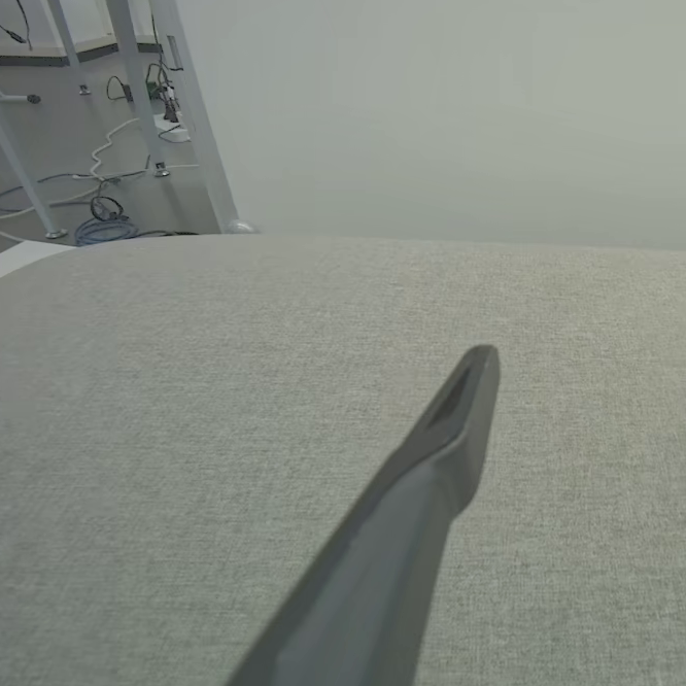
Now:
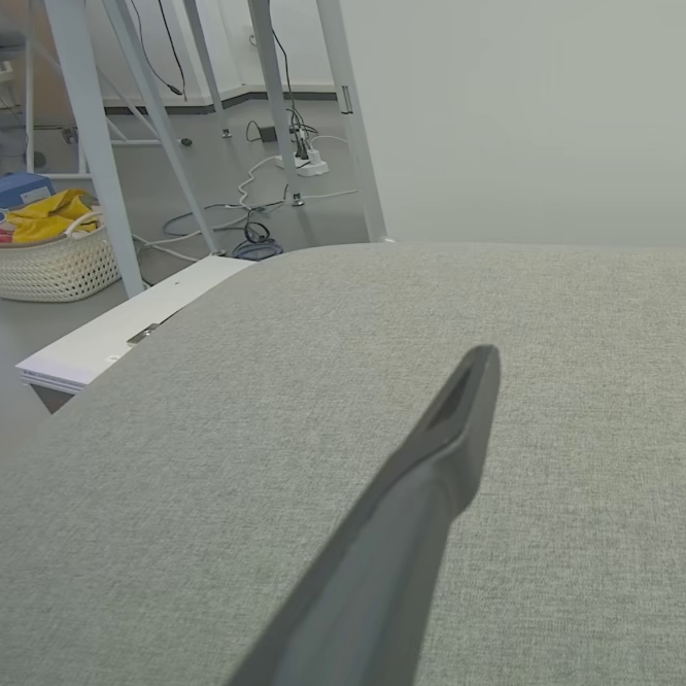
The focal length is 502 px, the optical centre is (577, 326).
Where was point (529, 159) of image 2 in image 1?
[408, 135]
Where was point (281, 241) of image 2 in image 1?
[137, 219]
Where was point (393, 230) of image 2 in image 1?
[247, 215]
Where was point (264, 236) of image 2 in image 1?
[116, 213]
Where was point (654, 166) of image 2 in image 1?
[553, 149]
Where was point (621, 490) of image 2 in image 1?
[443, 630]
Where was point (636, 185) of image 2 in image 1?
[533, 171]
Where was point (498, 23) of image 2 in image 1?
out of view
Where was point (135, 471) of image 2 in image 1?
out of view
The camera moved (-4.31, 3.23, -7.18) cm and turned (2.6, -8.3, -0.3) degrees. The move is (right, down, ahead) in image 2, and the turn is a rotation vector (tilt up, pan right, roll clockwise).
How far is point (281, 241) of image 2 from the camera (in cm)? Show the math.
Match in image 1: (137, 219)
Lens distortion: too large to triangulate
Estimated depth ≈ 135.2 cm
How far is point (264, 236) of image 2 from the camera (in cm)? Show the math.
Match in image 1: (116, 213)
Lens distortion: too large to triangulate
Estimated depth ≈ 135.1 cm
